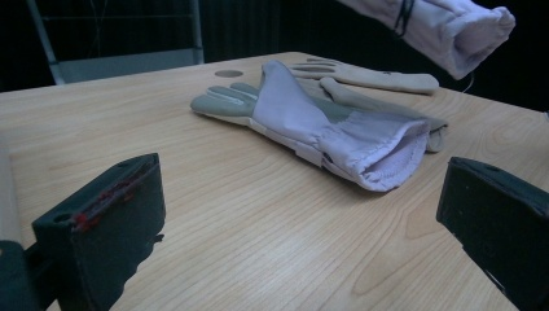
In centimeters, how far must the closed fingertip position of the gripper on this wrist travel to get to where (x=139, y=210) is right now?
6.1

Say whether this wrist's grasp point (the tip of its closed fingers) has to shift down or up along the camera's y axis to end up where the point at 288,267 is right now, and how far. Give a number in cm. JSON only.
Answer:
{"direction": "down", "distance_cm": 5.5}

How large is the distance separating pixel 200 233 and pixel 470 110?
395mm

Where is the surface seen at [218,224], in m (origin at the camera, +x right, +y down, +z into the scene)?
(-0.037, 0.045, 0.183)

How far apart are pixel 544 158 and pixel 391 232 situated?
0.713 feet

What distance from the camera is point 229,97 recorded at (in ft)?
1.020

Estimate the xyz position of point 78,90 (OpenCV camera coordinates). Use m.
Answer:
(-0.277, -0.093, 0.394)

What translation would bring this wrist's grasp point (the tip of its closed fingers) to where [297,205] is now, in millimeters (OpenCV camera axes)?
(7, 28, 88)

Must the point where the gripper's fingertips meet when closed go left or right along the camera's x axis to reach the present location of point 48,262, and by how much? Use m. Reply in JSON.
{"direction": "left", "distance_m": 0.053}

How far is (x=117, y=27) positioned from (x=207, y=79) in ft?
2.716

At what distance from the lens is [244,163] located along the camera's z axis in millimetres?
246

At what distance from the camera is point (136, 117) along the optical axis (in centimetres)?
32.2

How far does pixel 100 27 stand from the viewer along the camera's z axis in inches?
39.93

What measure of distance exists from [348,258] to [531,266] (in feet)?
0.355

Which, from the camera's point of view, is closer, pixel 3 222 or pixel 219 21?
pixel 3 222

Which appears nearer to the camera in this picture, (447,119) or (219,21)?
(447,119)

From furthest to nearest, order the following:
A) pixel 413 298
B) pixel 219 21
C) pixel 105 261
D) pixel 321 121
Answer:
pixel 219 21 > pixel 321 121 > pixel 413 298 > pixel 105 261

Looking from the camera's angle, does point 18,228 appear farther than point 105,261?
Yes

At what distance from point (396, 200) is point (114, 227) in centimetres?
19.6

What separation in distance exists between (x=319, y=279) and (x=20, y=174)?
0.241 m

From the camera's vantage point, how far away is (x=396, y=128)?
225 millimetres

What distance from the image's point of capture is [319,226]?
0.185 metres

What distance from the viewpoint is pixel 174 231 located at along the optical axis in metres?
0.176

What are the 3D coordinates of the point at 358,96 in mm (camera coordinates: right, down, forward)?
(108, -77, 364)

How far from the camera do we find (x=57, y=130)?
0.287 m

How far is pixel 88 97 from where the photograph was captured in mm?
369

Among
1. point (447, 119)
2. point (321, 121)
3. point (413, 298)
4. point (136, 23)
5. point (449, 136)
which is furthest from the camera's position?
point (136, 23)
